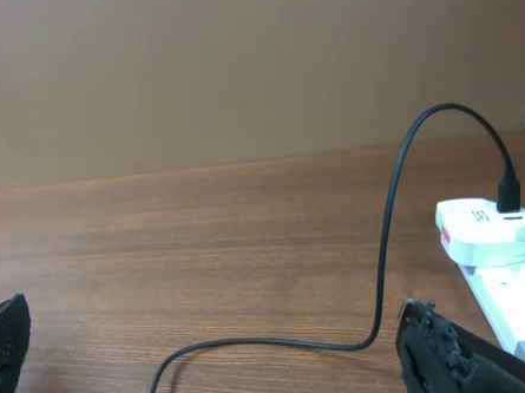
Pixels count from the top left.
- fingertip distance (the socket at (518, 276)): 298 mm
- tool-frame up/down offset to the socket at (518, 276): 113 mm down
